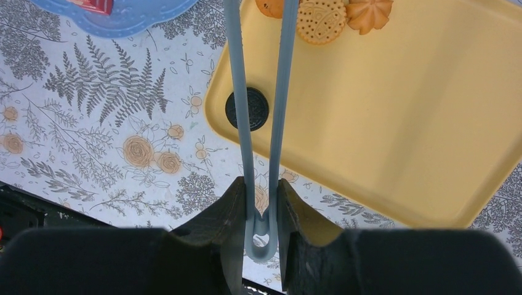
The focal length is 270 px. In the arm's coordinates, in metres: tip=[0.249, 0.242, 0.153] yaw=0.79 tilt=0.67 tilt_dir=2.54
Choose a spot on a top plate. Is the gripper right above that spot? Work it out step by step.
Top plate: at (136, 13)
Where the gripper would land: (282, 138)
Error right in the image ≈ -0.157 m
Error up in the image ≈ 0.134 m
Image right, in the arm's axes = (cos(yaw), sin(yaw)) = (cos(0.79), sin(0.79)) = (0.704, 0.710)
Image up, in the arm's axes = (-sin(yaw), cos(yaw)) = (-0.710, 0.704)
Move = error right * image right + error up * image up = -0.157 * (0.704, 0.710) + 0.134 * (-0.710, 0.704) = (-0.206, -0.017) m
Goal = tip + move = (0.249, 0.242) + (-0.206, -0.017) = (0.043, 0.225) m
Length of the move = sqrt((-0.206)^2 + (-0.017)^2) = 0.207 m
Lined up (within 0.02 m)? 0.207 >= 0.02, so no
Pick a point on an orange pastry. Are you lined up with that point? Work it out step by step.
Orange pastry: at (363, 12)
Where the gripper would land: (282, 138)
Error right in the image ≈ 0.075 m
Error up in the image ≈ 0.122 m
Image right, in the arm's axes = (cos(yaw), sin(yaw)) = (cos(0.79), sin(0.79)) = (0.704, 0.710)
Image up, in the arm's axes = (-sin(yaw), cos(yaw)) = (-0.710, 0.704)
Move = error right * image right + error up * image up = 0.075 * (0.704, 0.710) + 0.122 * (-0.710, 0.704) = (-0.034, 0.139) m
Goal = tip + move = (0.249, 0.242) + (-0.034, 0.139) = (0.215, 0.381) m
Length of the move = sqrt((-0.034)^2 + 0.139^2) = 0.143 m
Lined up (within 0.02 m)? 0.143 >= 0.02, so no
